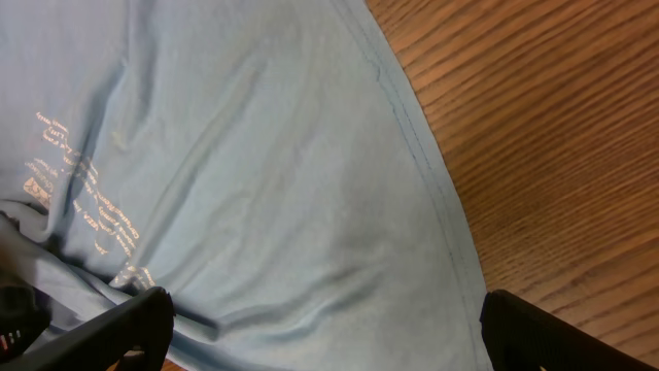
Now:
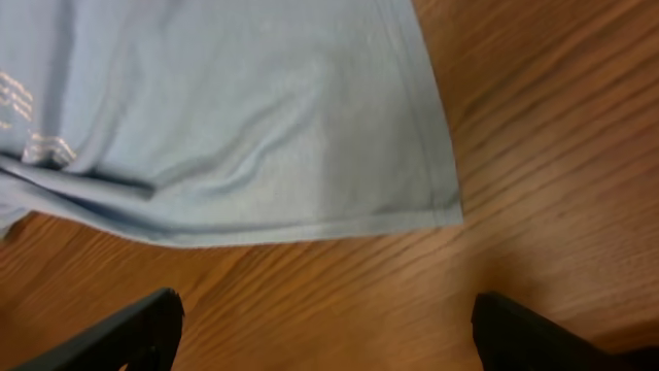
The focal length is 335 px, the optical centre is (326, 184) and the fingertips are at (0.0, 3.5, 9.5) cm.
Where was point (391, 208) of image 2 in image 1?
out of view
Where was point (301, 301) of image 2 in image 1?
out of view
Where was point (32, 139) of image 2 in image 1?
[127, 270]
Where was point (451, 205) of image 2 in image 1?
out of view
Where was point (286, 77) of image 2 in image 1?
[353, 254]
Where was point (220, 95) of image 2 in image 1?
[296, 259]
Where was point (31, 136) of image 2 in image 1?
[127, 267]
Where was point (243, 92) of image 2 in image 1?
[316, 260]
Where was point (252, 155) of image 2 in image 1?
[314, 311]
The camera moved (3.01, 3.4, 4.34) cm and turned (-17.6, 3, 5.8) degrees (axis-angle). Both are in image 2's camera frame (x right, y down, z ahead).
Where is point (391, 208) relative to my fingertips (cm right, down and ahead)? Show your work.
In image 1: out of view, so can't triangulate
Estimated depth: about 20.5 cm
Right of the camera = (x - centre x) * depth / focal length = (391 - 326) * 20.5 / 335 = 4.0 cm
Down from the camera = (y - centre y) * depth / focal length = (208 - 184) * 20.5 / 335 = 1.5 cm
Offset = (right, down, depth) - fingertips = (4.0, 1.5, 20.5) - (0.0, 3.5, 9.5) = (4.0, -2.0, 11.0) cm
Between the fingers? no
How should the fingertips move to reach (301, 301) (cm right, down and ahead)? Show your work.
In image 1: out of view, so can't triangulate
Estimated depth: about 25.5 cm
Right of the camera = (x - centre x) * depth / focal length = (301 - 326) * 25.5 / 335 = -1.9 cm
Down from the camera = (y - centre y) * depth / focal length = (301 - 184) * 25.5 / 335 = 8.9 cm
Offset = (right, down, depth) - fingertips = (-1.9, 8.9, 25.5) - (0.0, 3.5, 9.5) = (-1.9, 5.4, 16.0) cm
Between the fingers? no
